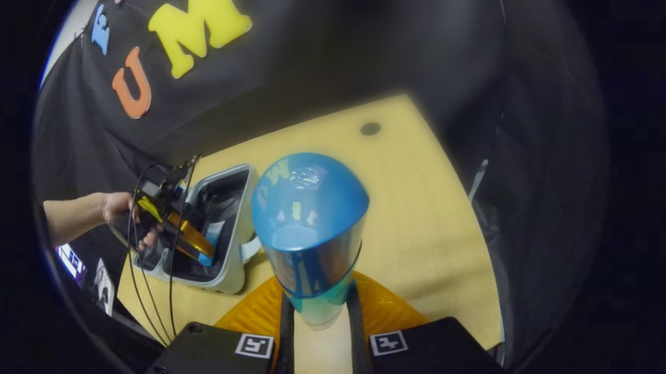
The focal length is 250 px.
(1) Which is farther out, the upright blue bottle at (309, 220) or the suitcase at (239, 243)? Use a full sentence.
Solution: Of the upright blue bottle at (309, 220) and the suitcase at (239, 243), the one farther from the camera is the suitcase.
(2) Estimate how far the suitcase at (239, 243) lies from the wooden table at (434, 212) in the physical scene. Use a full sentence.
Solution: A straight line from the wooden table at (434, 212) to the suitcase at (239, 243) would be 14.6 inches long.
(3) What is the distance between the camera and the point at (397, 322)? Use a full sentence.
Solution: The point at (397, 322) has a depth from the camera of 3.5 inches.
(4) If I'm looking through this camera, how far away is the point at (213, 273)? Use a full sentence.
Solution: In this image, the depth of the point at (213, 273) is roughly 17.4 inches.
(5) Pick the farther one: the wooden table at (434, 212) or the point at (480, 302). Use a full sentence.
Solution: Between the wooden table at (434, 212) and the point at (480, 302), the one lying at greater depth is the wooden table at (434, 212).
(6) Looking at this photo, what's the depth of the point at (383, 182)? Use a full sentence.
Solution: Looking through the camera, the point at (383, 182) is about 20.7 inches away.
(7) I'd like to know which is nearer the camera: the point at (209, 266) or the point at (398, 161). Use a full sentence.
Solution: Looking at the point at (209, 266) and the point at (398, 161), the camera sits closer to the point at (209, 266).
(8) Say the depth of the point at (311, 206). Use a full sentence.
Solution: From where the picture was taken, the point at (311, 206) is about 2.7 inches away.
